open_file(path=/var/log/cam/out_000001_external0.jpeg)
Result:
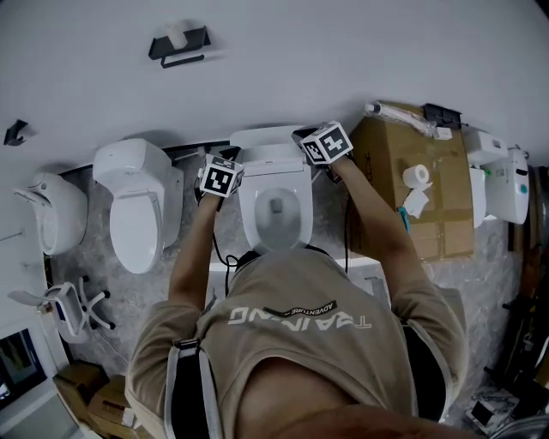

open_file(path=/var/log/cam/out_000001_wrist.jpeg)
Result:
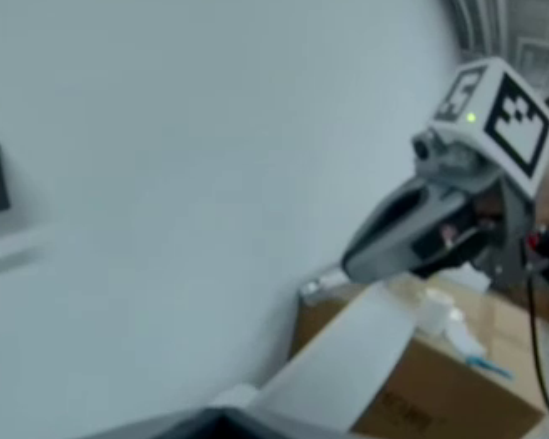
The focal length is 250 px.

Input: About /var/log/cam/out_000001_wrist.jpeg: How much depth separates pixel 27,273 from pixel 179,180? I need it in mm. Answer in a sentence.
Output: Seen from the camera, pixel 179,180 lies further off than pixel 27,273 by about 186 millimetres.
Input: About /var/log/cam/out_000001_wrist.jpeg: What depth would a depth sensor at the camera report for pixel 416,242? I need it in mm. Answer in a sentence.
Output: The depth at pixel 416,242 is 176 millimetres.
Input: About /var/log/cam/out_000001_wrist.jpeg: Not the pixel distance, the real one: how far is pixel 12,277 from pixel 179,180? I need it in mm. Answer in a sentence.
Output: Between pixel 12,277 and pixel 179,180, the distance is 328 millimetres.
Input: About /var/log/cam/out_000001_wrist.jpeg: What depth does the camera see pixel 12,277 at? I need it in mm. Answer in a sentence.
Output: The camera is separated from pixel 12,277 by 244 millimetres.
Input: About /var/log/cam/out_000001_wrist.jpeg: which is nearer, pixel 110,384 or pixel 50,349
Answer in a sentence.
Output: When pixel 110,384 and pixel 50,349 are compared by distance to the camera, the closer is pixel 50,349.
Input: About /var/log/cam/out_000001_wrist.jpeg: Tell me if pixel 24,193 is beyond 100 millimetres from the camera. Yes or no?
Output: yes
